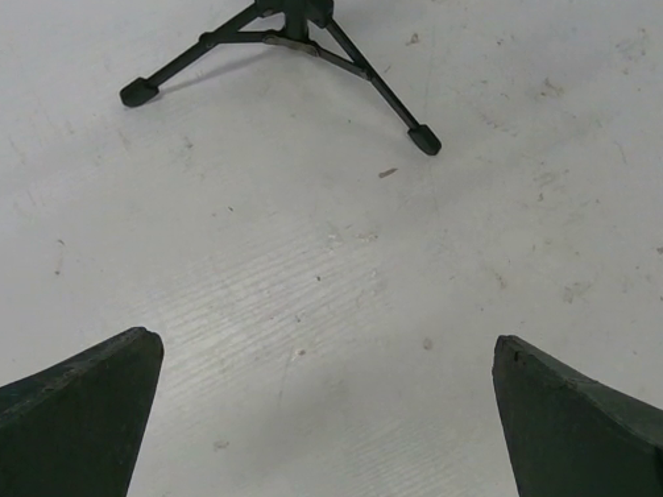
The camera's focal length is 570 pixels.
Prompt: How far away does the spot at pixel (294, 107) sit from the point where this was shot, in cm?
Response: approx. 36.7 centimeters

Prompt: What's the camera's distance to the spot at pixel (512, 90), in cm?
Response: approx. 37.8 centimeters

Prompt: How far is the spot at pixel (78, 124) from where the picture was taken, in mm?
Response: approx. 356 millimeters

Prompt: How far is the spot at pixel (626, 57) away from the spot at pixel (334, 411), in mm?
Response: approx. 306 millimeters

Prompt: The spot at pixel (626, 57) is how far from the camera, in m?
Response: approx. 0.387 meters

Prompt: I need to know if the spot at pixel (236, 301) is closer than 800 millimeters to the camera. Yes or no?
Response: yes

